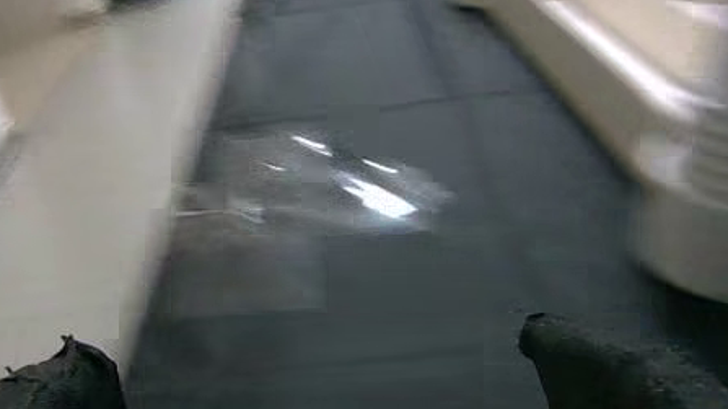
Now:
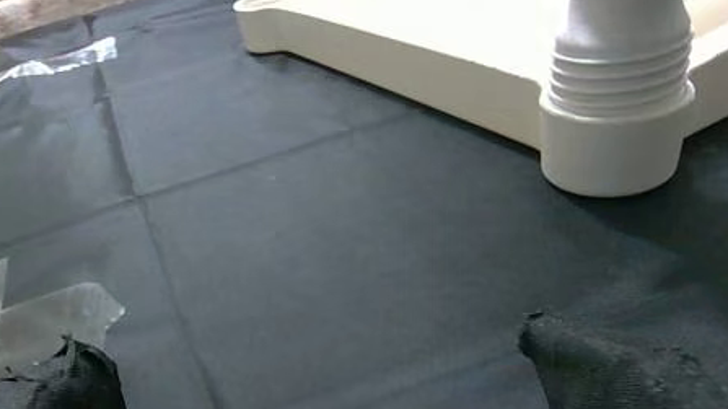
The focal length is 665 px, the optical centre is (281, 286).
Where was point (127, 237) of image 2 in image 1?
[451, 131]
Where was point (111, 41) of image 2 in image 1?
out of view
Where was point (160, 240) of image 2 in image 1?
[487, 140]
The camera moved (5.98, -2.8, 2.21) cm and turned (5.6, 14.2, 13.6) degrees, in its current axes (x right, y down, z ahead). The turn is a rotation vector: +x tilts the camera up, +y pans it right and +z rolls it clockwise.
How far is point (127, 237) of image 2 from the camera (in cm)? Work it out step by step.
Same point in image 1: (451, 131)
Lens distortion: small
Without the rotation = (451, 131) rotated by (-5.6, -14.2, -13.6) degrees = (251, 186)
Parallax in x = 251 - 127 = 124 px
Pixels from centre = 251 - 281 = -30 px
Depth = (focal length · move right - pixels from centre · move ahead) / parallax = (665 · 5.98 - (-30) · 2.21) / 124 = (3976.7 - (-66.3)) / 124 = 4043 / 124 = 32.6 cm
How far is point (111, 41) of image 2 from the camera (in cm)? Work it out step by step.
Same point in image 1: out of view, so can't triangulate
Depth by eye ≈ 64.2 cm
